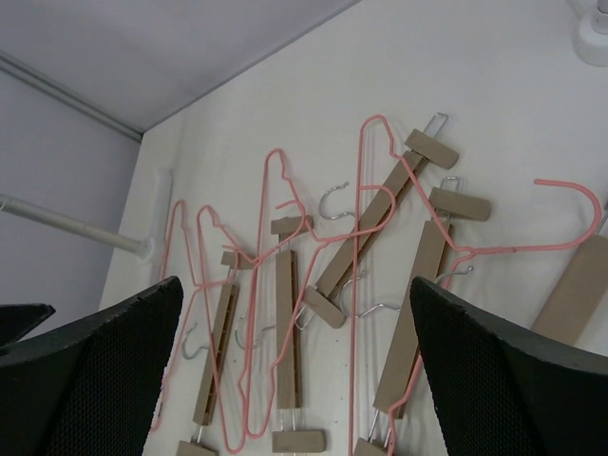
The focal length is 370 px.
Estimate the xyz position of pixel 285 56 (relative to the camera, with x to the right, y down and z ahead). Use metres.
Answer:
(-0.033, -0.313, 0.662)

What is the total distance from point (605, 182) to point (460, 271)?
135 mm

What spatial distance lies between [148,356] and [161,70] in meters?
0.822

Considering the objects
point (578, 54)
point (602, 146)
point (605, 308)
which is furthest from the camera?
point (578, 54)

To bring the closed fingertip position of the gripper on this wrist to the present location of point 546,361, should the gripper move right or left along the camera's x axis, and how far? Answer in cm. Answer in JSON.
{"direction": "right", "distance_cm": 4.9}

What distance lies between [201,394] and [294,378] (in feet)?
0.535

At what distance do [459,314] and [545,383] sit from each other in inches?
1.45

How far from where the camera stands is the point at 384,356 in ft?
1.216

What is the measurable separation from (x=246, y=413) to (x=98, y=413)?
0.407 metres

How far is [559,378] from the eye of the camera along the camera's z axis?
6.3cm

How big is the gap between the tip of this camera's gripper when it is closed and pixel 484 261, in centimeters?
25.7

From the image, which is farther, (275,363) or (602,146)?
(275,363)

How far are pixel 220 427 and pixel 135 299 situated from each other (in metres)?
0.431

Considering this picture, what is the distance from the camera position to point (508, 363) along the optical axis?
0.078 metres

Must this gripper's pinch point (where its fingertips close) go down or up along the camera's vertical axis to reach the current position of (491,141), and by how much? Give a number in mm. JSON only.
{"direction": "up", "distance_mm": 111}

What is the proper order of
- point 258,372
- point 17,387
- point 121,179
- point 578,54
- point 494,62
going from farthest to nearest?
point 121,179
point 258,372
point 494,62
point 578,54
point 17,387

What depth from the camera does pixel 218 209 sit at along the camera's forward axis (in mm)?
636

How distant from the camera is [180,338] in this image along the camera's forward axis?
1.925 feet

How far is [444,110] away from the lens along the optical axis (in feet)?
1.376

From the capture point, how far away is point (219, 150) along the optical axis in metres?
0.697

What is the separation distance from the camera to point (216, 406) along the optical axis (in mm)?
492

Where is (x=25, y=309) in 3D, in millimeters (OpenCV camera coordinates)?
(-293, 82, 386)

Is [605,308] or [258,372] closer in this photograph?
[605,308]

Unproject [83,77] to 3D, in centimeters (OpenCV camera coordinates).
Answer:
(-49.9, -34.7, 83.1)

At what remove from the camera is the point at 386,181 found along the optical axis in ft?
1.400

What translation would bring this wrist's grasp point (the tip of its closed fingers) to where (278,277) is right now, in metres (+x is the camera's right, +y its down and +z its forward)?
(-0.028, 0.039, 0.327)

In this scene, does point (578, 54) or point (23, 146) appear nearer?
point (578, 54)
